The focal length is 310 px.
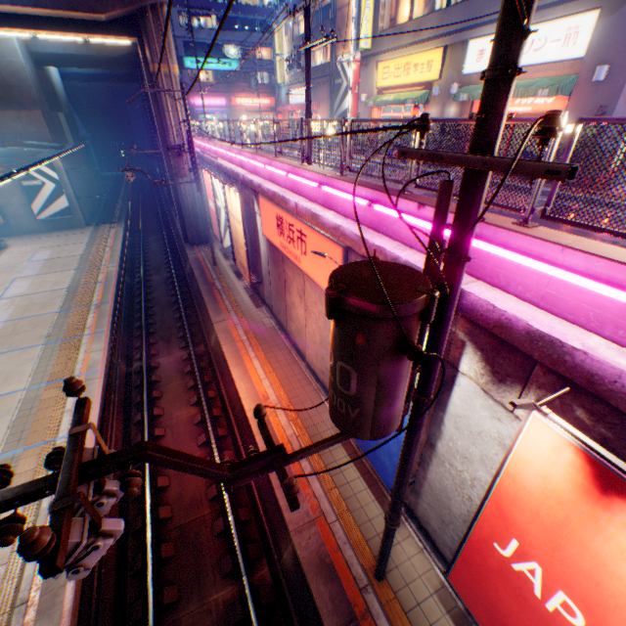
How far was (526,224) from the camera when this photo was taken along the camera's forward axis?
166 inches

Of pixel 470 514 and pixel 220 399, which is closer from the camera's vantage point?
pixel 470 514

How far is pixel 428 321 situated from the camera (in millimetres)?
2508

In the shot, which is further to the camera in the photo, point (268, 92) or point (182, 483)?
point (268, 92)

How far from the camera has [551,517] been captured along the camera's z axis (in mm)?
3455

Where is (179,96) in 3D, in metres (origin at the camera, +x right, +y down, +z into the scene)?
(-8.47, -13.75, 19.86)

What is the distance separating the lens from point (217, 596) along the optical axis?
7.41 metres

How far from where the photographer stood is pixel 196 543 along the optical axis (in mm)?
8336

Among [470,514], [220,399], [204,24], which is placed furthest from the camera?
[204,24]

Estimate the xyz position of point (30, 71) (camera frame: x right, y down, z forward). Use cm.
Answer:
(-2151, -1838, 2386)

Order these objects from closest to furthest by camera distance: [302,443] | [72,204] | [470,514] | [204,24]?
[470,514]
[302,443]
[72,204]
[204,24]

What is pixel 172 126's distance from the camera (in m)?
20.1

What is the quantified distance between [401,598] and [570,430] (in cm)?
577

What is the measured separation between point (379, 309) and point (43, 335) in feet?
57.9

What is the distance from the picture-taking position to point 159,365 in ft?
47.2

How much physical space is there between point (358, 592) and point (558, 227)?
32.7 feet

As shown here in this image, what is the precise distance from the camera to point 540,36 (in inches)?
476

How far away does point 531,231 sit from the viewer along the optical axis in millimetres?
4074

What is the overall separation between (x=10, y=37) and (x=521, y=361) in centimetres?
3583

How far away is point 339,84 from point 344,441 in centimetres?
3092

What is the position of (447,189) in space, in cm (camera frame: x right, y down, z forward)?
(113, -104, 264)

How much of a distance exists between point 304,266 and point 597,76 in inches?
463

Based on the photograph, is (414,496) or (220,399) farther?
(220,399)
